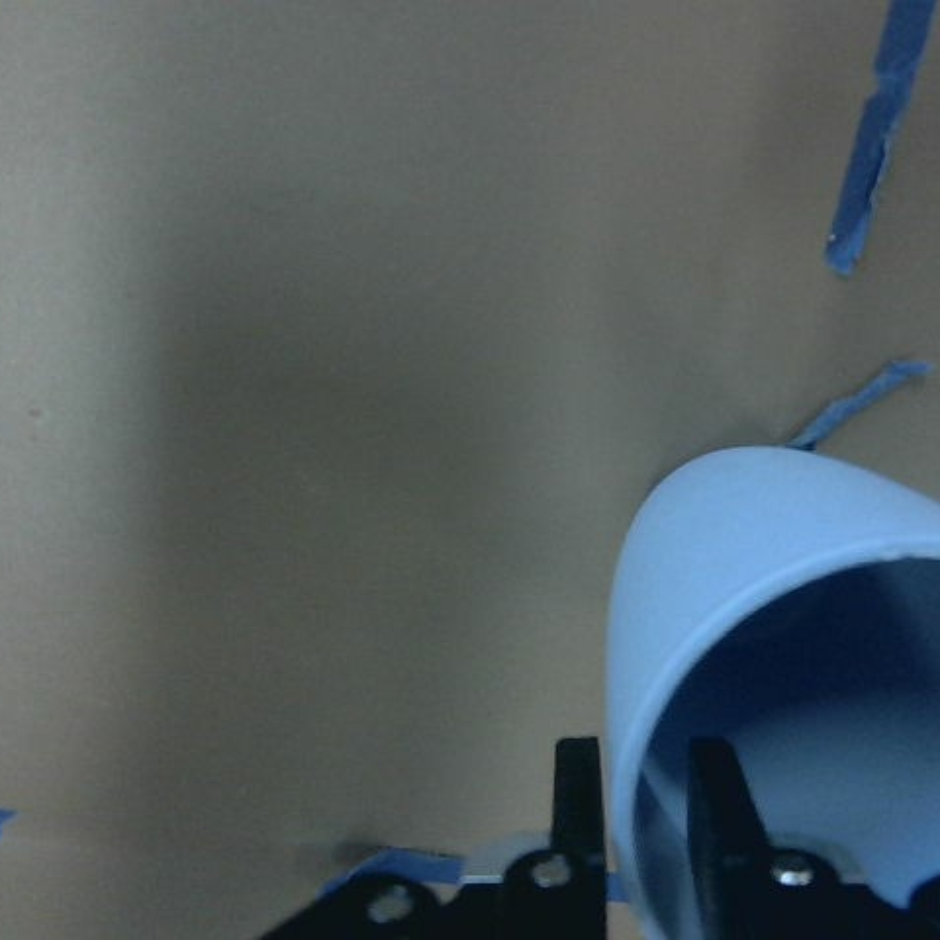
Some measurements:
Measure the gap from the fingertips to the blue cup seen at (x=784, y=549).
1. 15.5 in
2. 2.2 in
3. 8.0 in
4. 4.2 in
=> 2
